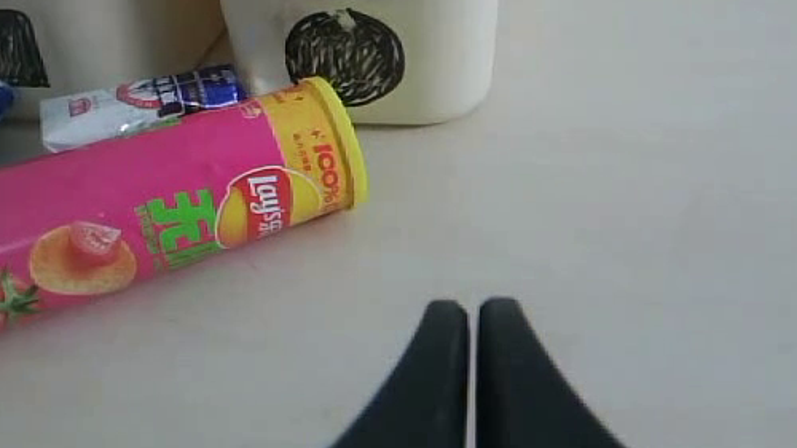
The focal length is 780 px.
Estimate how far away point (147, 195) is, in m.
0.346
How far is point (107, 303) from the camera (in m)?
0.365
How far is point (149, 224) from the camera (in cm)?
34.6
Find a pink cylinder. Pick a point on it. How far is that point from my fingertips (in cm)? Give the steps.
Where the fingertips would meet: at (479, 351), depth ≈ 12.0 cm
Pink cylinder: at (149, 217), depth ≈ 34.6 cm
Forward = object depth - fingertip depth = 34.6 - 12.0 = 22.6 cm
Right of the fingertips ≈ -14.5 cm
Down from the fingertips ≈ 0.1 cm
Total distance = √(forward² + right² + down²) = √(22.6² + (-14.5)² + 0.1²) = 26.9 cm
